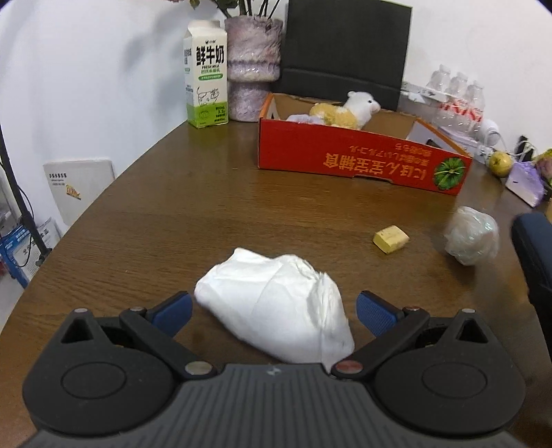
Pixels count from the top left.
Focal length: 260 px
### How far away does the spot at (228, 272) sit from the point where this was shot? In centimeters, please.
18.5

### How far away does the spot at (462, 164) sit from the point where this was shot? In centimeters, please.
30.6

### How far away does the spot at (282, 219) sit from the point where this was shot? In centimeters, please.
26.1

